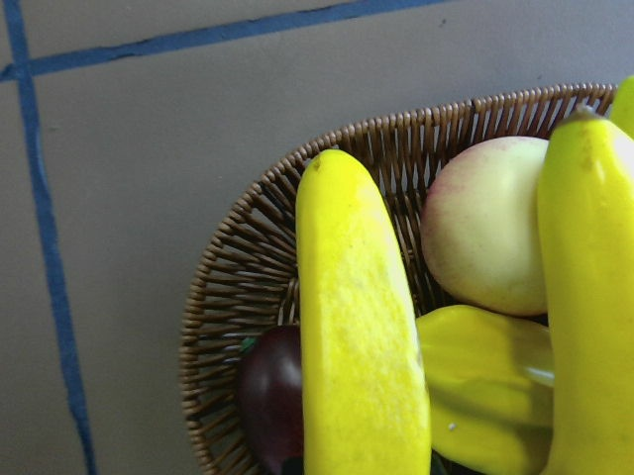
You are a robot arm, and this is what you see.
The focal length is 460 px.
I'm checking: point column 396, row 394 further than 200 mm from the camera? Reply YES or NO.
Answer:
NO
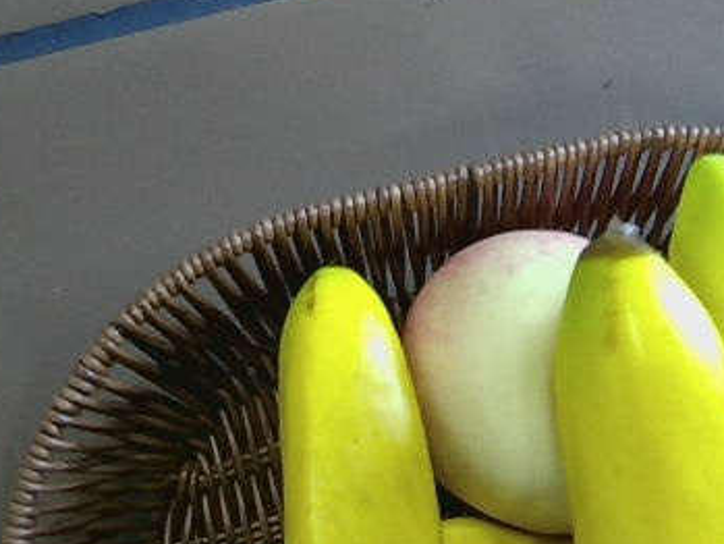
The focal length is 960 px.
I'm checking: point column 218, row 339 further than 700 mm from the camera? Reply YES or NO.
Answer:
NO
